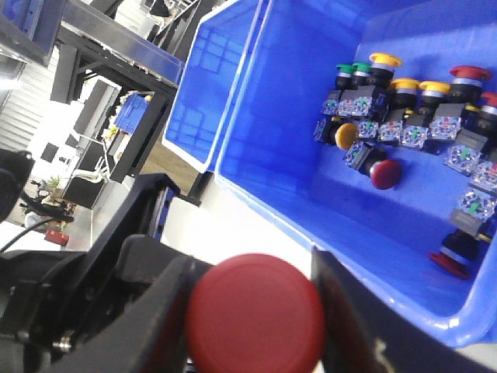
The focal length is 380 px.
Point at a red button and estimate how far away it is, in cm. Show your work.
Location: (256, 314)
Endpoints: (187, 313), (323, 313)
Span in pixels = 323 - 187 = 136 px
Physical span ≈ 3.4 cm
Depth = focal length * physical span / span in pixels = 380 * 3.4 / 136 = 9.5 cm
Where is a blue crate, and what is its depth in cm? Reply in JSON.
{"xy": [293, 179], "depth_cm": 60.4}
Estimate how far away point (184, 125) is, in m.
0.975
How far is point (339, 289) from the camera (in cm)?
8.9
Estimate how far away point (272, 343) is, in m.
0.091
